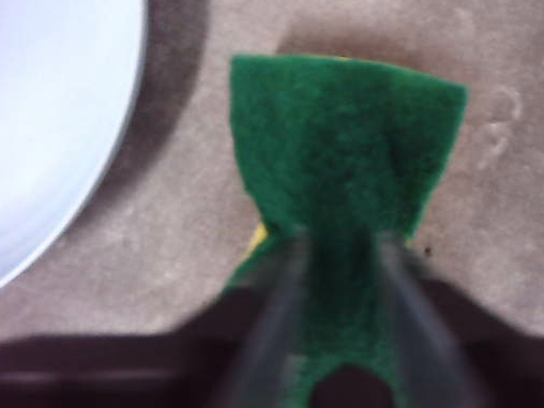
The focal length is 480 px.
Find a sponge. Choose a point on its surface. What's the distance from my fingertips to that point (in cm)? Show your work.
Where the fingertips would meet: pixel (343, 242), depth ≈ 13.4 cm
Sponge: pixel (346, 139), depth ≈ 13.0 cm
Ahead = object depth - fingertip depth = 13.0 - 13.4 = -0.4 cm
Right of the fingertips ≈ 0.1 cm
Down from the fingertips ≈ -2.9 cm
Distance = √(ahead² + right² + down²) = √((-0.4)² + 0.1² + (-2.9)²) = 2.9 cm
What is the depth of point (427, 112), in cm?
13.6
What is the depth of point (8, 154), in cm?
16.4
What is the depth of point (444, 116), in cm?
13.7
